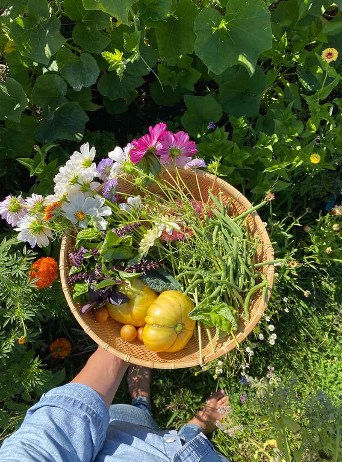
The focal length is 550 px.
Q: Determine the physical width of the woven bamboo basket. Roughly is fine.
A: 36 centimetres
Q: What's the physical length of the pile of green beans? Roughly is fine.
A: 23 centimetres
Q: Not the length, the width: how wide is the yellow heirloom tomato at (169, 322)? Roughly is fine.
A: 8 centimetres
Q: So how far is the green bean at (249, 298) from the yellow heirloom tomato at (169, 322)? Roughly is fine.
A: 14 centimetres
